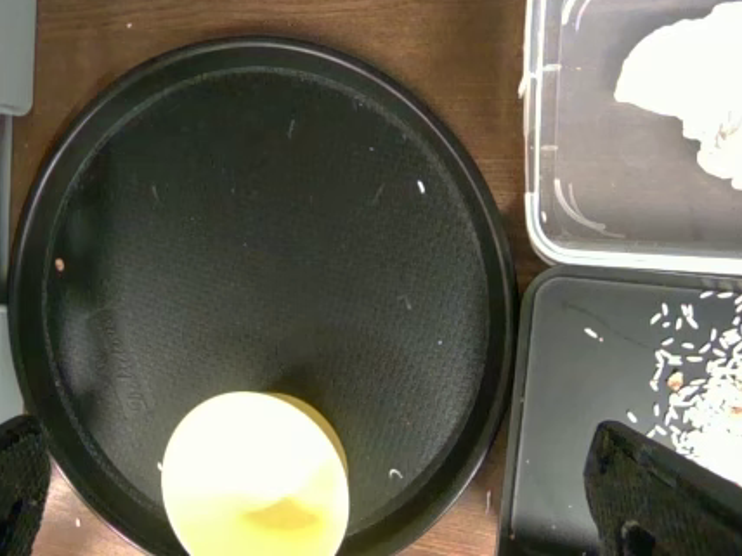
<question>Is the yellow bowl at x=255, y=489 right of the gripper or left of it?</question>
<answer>left</answer>
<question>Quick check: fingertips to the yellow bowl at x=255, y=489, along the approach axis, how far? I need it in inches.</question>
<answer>8.1 inches</answer>
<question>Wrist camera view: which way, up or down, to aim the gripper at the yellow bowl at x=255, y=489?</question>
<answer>down</answer>
